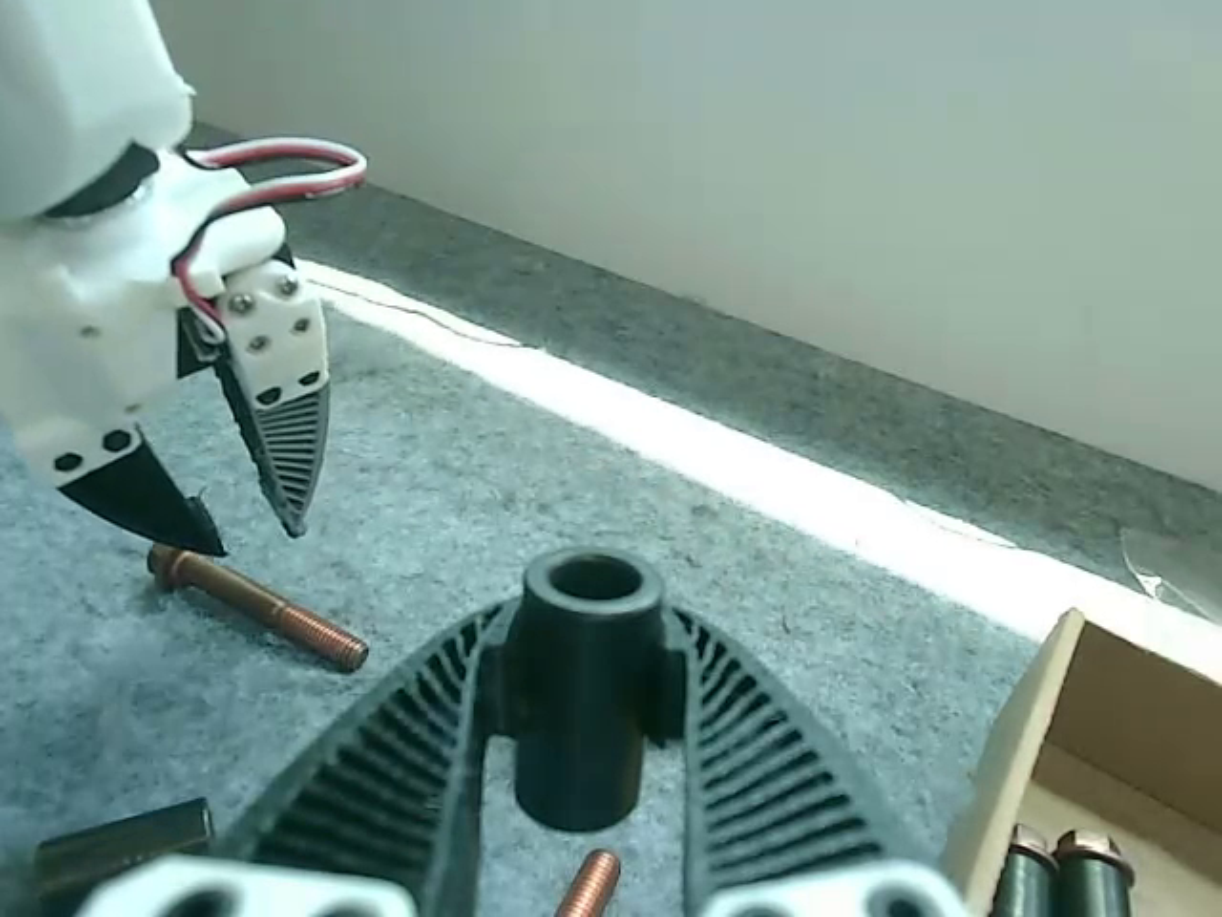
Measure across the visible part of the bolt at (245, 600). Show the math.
Physical size ≈ 7.6 cm
Opposite edges: (147, 556), (364, 654)
Size in pixels = √((364 − 147)² + (654 − 556)²) = 238 px
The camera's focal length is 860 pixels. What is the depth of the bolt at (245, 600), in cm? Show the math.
Depth = focal length × physical size ÷ size in pixels = 860 × 7.6 ÷ 238 = 27.5 cm
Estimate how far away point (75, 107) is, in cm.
14.4
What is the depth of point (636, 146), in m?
0.479
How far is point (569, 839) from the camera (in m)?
0.228
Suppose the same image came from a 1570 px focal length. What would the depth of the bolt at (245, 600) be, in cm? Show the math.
Depth = focal length × physical size ÷ size in pixels = 1570 × 7.6 ÷ 238 = 50.1 cm
